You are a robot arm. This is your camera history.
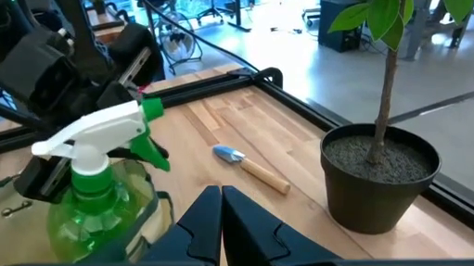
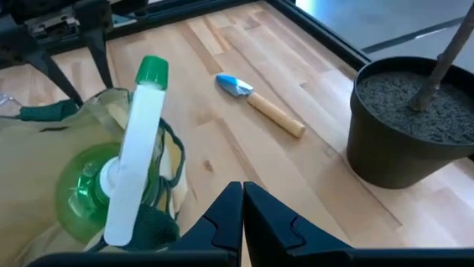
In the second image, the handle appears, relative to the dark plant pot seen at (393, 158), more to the left.
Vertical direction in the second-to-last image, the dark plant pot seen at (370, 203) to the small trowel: up.
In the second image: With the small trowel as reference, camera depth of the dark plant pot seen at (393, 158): closer.
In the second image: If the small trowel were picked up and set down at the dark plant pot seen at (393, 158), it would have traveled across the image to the right.
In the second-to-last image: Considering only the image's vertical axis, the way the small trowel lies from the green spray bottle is up.
